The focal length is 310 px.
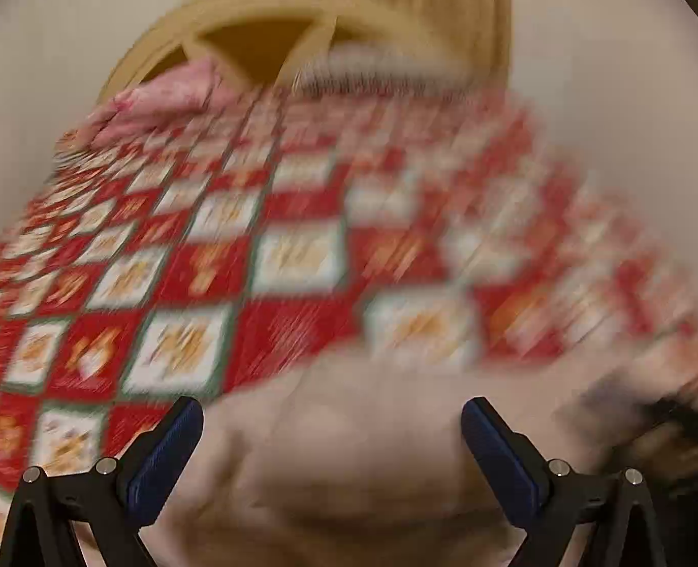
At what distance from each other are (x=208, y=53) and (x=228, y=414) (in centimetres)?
142.8

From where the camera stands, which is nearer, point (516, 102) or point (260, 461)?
point (260, 461)

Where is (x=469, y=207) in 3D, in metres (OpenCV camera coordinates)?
(0.145, -0.093, 0.351)

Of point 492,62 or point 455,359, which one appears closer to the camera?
point 455,359

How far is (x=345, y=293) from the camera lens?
0.797ft

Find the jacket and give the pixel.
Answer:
[353,446]

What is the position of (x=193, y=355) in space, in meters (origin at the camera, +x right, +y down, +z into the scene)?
(-0.110, 0.050, 0.199)

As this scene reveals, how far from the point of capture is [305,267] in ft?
0.868

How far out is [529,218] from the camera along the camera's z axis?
1.136ft

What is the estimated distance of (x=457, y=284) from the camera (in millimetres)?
253

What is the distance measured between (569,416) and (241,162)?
1.678 ft

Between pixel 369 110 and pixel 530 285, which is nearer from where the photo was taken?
pixel 530 285

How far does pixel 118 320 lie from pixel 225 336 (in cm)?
11.3

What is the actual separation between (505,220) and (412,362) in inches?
9.37

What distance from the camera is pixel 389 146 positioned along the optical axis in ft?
1.638

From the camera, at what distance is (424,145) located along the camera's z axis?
510 mm

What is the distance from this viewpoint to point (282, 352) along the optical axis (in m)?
0.203

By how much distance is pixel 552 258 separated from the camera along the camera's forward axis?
28.7cm
